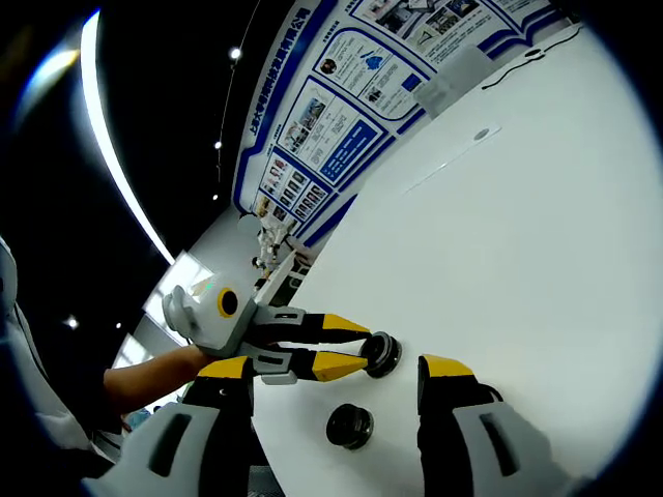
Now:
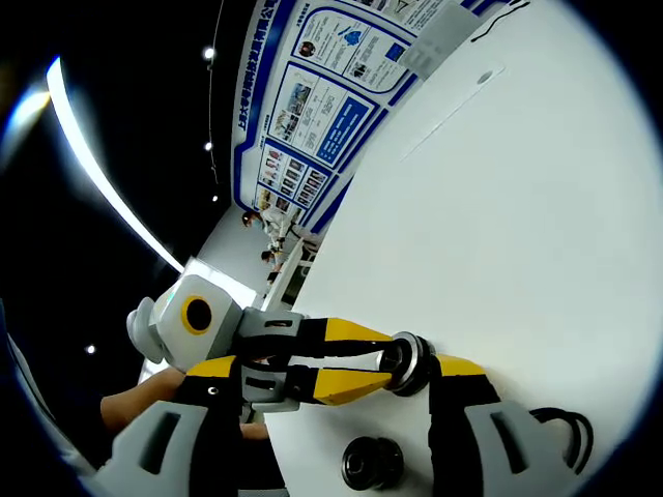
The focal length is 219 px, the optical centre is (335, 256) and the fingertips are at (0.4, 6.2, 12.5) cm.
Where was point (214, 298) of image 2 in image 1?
[241, 292]
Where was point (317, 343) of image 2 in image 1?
[317, 330]
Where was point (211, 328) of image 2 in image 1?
[236, 314]
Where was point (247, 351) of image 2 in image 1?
[259, 335]
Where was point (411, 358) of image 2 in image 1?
[383, 349]
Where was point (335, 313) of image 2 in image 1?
[329, 310]
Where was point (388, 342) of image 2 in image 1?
[369, 334]
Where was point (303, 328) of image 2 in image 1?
[305, 320]
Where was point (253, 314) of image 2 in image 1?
[264, 308]
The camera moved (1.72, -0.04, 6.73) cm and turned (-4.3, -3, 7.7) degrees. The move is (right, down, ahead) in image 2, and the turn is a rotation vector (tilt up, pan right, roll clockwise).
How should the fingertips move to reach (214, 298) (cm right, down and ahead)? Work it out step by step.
Same point in image 1: (241, 292)
Lens distortion: too large to triangulate
Estimated depth: about 14.6 cm
Right of the camera: about -9.2 cm
Down from the camera: about 3.2 cm
Offset = (right, down, depth) - fingertips = (-9.2, 3.2, 14.6) - (0.4, 6.2, 12.5) = (-9.6, -3.0, 2.1) cm
Would the fingertips close on that exact spot? no
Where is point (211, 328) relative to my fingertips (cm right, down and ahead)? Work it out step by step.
Same point in image 1: (236, 314)
Lens distortion: too large to triangulate
Estimated depth: about 13.4 cm
Right of the camera: about -9.0 cm
Down from the camera: about 5.2 cm
Offset = (right, down, depth) - fingertips = (-9.0, 5.2, 13.4) - (0.4, 6.2, 12.5) = (-9.4, -1.0, 0.9) cm
Would the fingertips close on that exact spot? no
